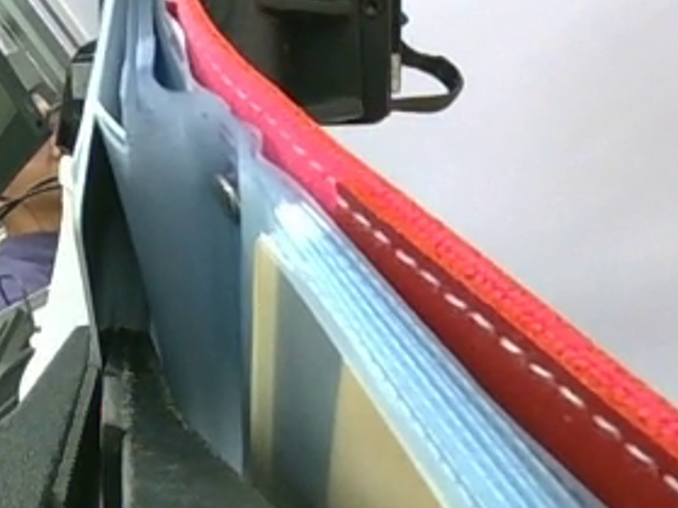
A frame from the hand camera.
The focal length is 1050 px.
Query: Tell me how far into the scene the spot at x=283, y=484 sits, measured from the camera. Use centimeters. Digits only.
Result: 11.1
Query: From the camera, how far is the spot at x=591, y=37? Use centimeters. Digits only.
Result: 64.4
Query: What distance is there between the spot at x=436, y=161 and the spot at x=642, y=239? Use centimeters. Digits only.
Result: 13.5
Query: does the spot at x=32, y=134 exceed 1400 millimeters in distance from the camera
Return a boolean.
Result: False
